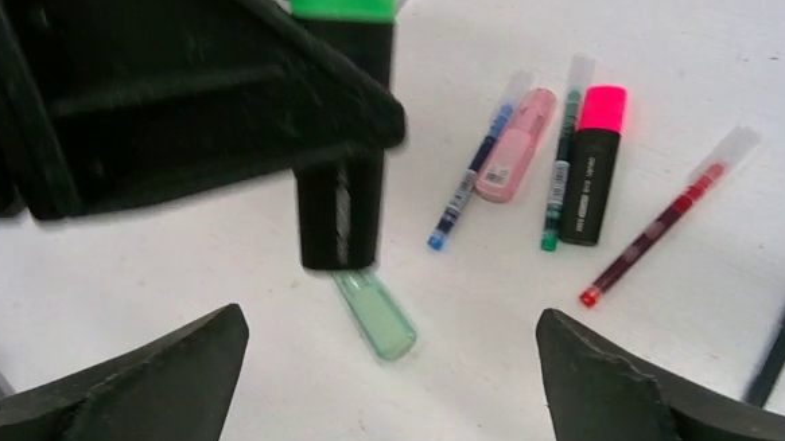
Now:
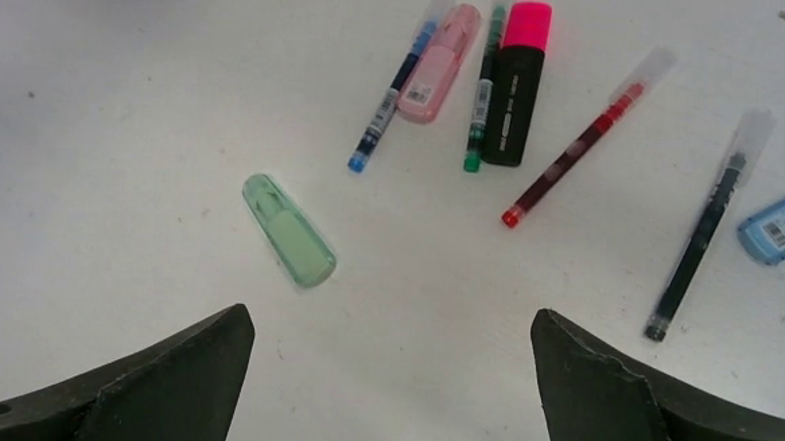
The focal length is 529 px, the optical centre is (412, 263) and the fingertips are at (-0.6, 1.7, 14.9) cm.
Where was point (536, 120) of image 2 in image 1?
[613, 200]
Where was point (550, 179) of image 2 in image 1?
[627, 260]
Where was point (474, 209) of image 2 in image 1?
[552, 288]
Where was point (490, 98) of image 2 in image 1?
[567, 179]
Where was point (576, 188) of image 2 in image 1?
[657, 269]
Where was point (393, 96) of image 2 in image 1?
[471, 177]
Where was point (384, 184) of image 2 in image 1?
[463, 262]
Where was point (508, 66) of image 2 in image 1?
[584, 148]
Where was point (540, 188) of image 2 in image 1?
[618, 269]
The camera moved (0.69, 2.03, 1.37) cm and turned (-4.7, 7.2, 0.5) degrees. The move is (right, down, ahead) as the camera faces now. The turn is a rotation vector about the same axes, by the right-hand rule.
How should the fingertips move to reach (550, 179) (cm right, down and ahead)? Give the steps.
In image 1: (627, 260)
Lens distortion: small
Without the rotation = (627, 260) rotated by (4.7, -7.2, -0.5) degrees = (553, 216)
Shift in y = 216 - 179 = 37 px
Pixels from centre = 216 - 263 = -47 px
Depth = (focal length * move down - pixels from centre * move ahead) / shift = (529 * 2.03 - (-47) * 1.37) / 37 = (1073.87 - (-64.39)) / 37 = 1138.26 / 37 = 30.8 cm
Right of the camera = (x - centre x) * depth / focal length = (550 - 412) * 30.8 / 529 = 8.0 cm
Down from the camera = (y - centre y) * depth / focal length = (179 - 263) * 30.8 / 529 = -4.9 cm
From the fingertips = (right, down, depth) - fingertips = (8.0, -4.9, 30.8) - (-0.6, 1.7, 14.9) = (8.6, -6.6, 15.9) cm
Is that point where the fingertips would close? no
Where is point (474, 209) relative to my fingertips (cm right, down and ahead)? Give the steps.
In image 1: (552, 288)
Lens distortion: small
Without the rotation = (552, 288) rotated by (4.7, -7.2, -0.5) degrees = (483, 244)
Shift in y = 244 - 209 = 35 px
Pixels from centre = 244 - 263 = -19 px
Depth = (focal length * move down - pixels from centre * move ahead) / shift = (529 * 2.03 - (-19) * 1.37) / 35 = (1073.87 - (-26.03)) / 35 = 1099.9 / 35 = 31.4 cm
Right of the camera = (x - centre x) * depth / focal length = (474 - 412) * 31.4 / 529 = 3.7 cm
Down from the camera = (y - centre y) * depth / focal length = (209 - 263) * 31.4 / 529 = -3.2 cm
From the fingertips = (right, down, depth) - fingertips = (3.7, -3.2, 31.4) - (-0.6, 1.7, 14.9) = (4.3, -4.9, 16.5) cm
Is that point where the fingertips would close? no
